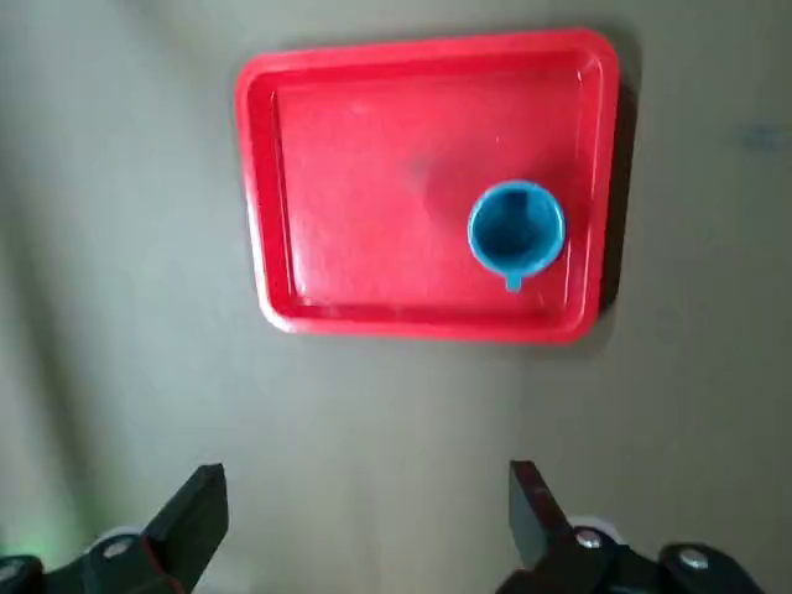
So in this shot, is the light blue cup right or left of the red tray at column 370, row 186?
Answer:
right
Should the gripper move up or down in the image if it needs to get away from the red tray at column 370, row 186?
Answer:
down
